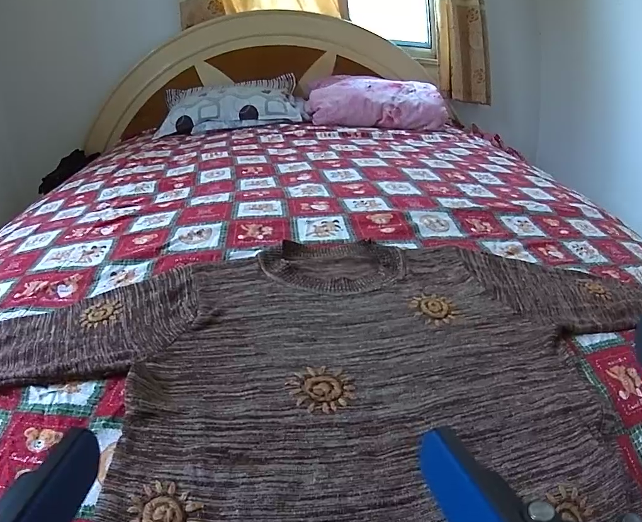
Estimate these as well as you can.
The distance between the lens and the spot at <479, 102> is 182.3 cm.
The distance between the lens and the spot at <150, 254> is 51.9 cm.
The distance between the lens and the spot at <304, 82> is 172.1 cm.
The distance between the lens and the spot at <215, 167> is 94.0 cm.
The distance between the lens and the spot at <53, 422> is 25.3 cm.
